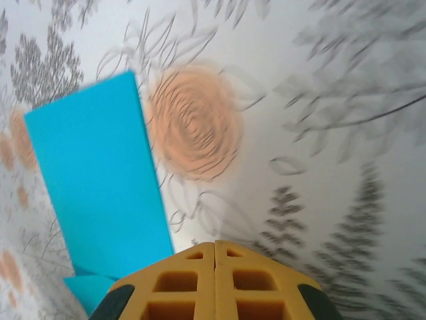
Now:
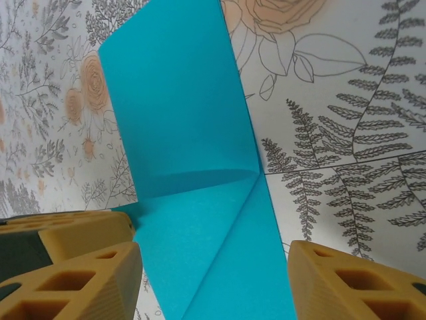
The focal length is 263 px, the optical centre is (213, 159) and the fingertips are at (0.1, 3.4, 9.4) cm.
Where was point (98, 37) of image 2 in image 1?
[23, 96]
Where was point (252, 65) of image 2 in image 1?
[163, 195]
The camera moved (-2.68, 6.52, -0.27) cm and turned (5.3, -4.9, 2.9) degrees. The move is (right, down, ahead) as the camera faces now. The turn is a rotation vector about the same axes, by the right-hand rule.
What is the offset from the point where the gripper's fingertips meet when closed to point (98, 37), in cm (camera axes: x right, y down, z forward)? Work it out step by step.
In image 1: (23, 96)
Lens distortion: small
With the camera's turn undone = (23, 96) rotated by (-5.3, 4.9, -2.9) degrees = (56, 132)
Disparity in y = 132 - 37 = 95 px
Pixels from centre = 132 - 159 = -27 px
Depth = (focal length · move down - pixels from centre · move ahead) / disparity = (263 · 6.52 - (-27) · (-0.27)) / 95 = (1714.76 - 7.29) / 95 = 1707.47 / 95 = 18.0 cm
Right of the camera = (x - centre x) · depth / focal length = (98 - 213) · 18.0 / 263 = -7.9 cm
Down from the camera = (y - centre y) · depth / focal length = (37 - 159) · 18.0 / 263 = -8.3 cm
From the fingertips = (right, down, depth) - fingertips = (-7.9, -8.3, 18.0) - (0.1, 3.4, 9.4) = (-8.0, -11.7, 8.6) cm
Between the fingers? no
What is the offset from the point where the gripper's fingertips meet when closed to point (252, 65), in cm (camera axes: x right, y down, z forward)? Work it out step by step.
In image 1: (163, 195)
Lens distortion: small
With the camera's turn undone = (163, 195) rotated by (-5.3, 4.9, -2.9) degrees = (188, 222)
Disparity in y = 222 - 65 = 157 px
Pixels from centre = 222 - 159 = 63 px
Depth = (focal length · move down - pixels from centre · move ahead) / disparity = (263 · 6.52 - 63 · (-0.27)) / 157 = (1714.76 - (-17.01)) / 157 = 1731.77 / 157 = 11.0 cm
Right of the camera = (x - centre x) · depth / focal length = (252 - 213) · 11.0 / 263 = 1.6 cm
Down from the camera = (y - centre y) · depth / focal length = (65 - 159) · 11.0 / 263 = -3.9 cm
From the fingertips = (right, down, depth) - fingertips = (1.6, -3.9, 11.0) - (0.1, 3.4, 9.4) = (1.5, -7.3, 1.6) cm
Between the fingers? no
